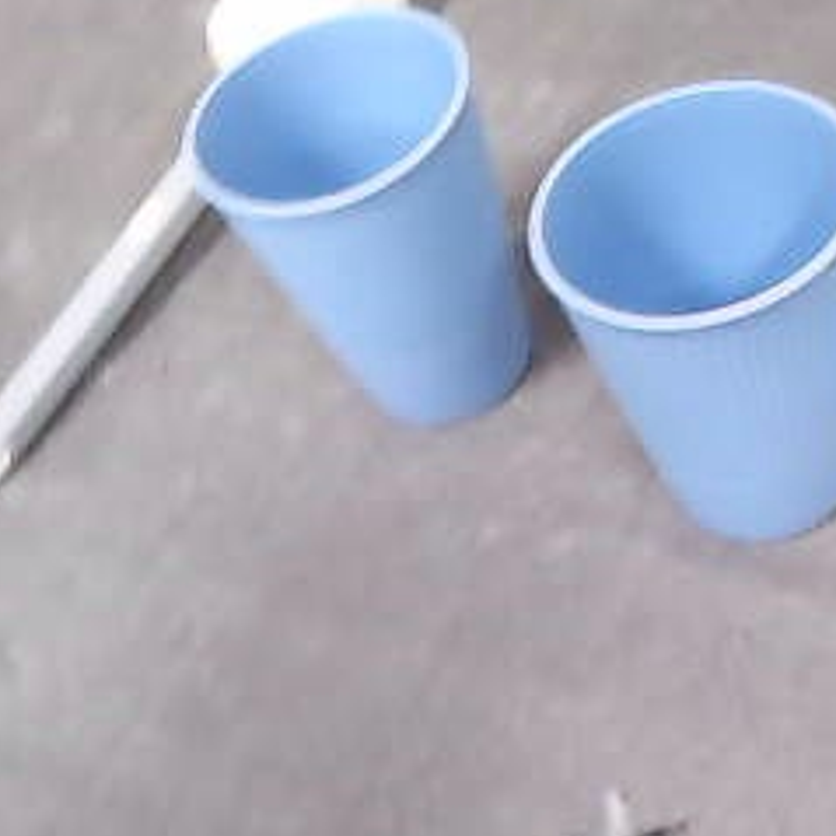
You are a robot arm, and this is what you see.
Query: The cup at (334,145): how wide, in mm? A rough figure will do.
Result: 71 millimeters.
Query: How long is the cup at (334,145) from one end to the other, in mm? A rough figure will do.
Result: 118 millimeters.
